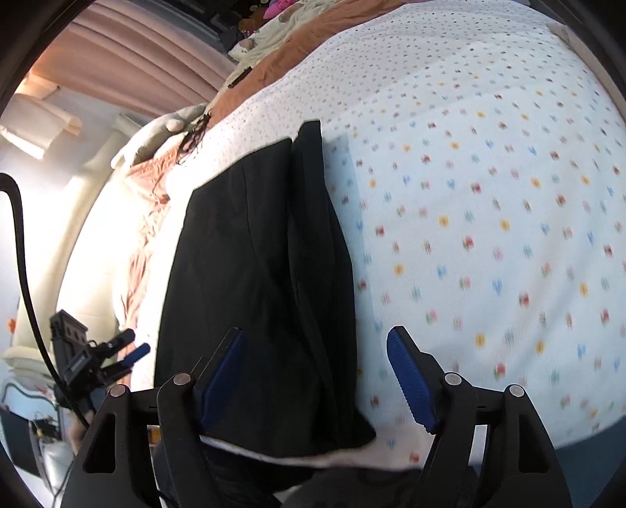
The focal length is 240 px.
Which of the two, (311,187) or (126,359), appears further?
(126,359)

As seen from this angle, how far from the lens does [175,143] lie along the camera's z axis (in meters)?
0.881

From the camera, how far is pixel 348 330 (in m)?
0.161

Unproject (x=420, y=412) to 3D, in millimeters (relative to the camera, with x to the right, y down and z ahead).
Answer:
(36, 49, 66)

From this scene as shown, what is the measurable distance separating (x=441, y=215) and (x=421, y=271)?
0.147 feet

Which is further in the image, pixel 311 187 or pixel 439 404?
pixel 311 187

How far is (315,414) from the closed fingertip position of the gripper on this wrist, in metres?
0.060

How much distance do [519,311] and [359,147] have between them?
0.220 metres

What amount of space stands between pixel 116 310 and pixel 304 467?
3.986ft

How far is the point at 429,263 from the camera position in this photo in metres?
0.153

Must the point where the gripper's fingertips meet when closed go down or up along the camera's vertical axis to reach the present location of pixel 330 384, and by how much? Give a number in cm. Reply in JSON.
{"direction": "down", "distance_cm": 3.6}

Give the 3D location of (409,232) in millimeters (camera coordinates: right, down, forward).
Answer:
(71, -27, 170)

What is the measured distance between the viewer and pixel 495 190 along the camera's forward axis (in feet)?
0.433

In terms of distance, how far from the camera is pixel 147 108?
115.1 cm

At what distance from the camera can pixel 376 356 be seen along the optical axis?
0.506ft

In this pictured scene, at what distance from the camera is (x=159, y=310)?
48.5 centimetres

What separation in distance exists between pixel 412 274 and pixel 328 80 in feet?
1.470

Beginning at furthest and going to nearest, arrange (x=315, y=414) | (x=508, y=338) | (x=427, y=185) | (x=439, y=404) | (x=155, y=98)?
(x=155, y=98) > (x=427, y=185) > (x=315, y=414) > (x=508, y=338) > (x=439, y=404)

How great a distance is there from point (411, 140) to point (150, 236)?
1.083 m

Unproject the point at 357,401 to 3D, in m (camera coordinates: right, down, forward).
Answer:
(0.030, 0.092, 0.149)

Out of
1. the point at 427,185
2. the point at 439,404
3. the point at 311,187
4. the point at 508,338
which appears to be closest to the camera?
the point at 439,404

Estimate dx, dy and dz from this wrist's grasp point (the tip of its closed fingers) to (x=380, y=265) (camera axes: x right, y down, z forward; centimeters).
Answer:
(4.8, -3.9, 4.7)

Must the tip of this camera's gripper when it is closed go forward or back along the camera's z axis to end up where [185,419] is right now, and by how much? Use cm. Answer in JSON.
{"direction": "back", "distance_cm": 8.0}

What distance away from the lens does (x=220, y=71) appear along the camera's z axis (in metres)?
1.091

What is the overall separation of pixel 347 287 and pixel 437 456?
0.140 m

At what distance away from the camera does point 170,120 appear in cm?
93.0
